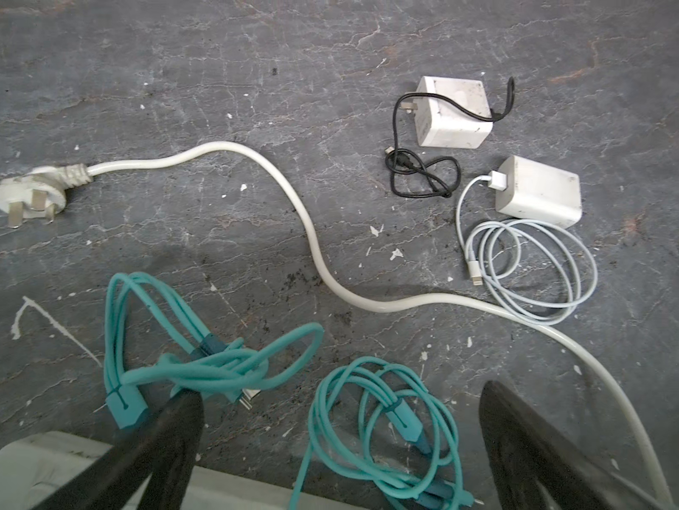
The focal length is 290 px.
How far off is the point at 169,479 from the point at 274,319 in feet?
0.39

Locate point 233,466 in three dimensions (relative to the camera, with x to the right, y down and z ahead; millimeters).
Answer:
(-63, 117, 176)

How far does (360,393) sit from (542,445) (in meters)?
0.14

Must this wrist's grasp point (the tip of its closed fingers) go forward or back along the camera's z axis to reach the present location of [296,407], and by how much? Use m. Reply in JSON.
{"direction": "forward", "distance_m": 0.092}

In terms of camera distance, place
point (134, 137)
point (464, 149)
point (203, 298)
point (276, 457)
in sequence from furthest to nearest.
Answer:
point (464, 149) > point (134, 137) > point (203, 298) > point (276, 457)

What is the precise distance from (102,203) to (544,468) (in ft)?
0.92

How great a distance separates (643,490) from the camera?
0.20m

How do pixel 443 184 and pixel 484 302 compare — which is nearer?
pixel 484 302

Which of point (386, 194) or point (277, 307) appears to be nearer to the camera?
point (277, 307)

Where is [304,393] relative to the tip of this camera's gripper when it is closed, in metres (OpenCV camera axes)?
(-0.023, 0.038, 0.095)

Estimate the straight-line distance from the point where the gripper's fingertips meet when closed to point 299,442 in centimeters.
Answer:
11.0

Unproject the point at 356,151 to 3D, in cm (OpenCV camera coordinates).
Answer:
(1.6, -8.8, 25.3)

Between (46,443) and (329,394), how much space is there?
15.2 centimetres

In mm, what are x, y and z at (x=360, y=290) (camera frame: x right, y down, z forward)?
(16, 24, 215)

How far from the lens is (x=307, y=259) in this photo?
8.60 inches

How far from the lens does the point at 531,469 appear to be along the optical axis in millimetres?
72

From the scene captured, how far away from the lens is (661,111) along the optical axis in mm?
316

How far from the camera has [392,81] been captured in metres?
0.28

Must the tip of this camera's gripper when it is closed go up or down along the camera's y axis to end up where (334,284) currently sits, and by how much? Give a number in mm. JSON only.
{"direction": "up", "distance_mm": 27}

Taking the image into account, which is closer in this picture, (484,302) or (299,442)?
(299,442)

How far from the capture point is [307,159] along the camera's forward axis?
0.24m

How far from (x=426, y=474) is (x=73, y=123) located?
0.35 m

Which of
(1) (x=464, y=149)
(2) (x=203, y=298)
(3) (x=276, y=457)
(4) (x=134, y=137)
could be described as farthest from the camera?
(1) (x=464, y=149)

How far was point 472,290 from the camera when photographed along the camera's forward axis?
22.6 centimetres

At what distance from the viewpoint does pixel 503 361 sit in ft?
0.69

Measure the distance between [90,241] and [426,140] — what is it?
27.4 centimetres

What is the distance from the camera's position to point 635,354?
22.4cm
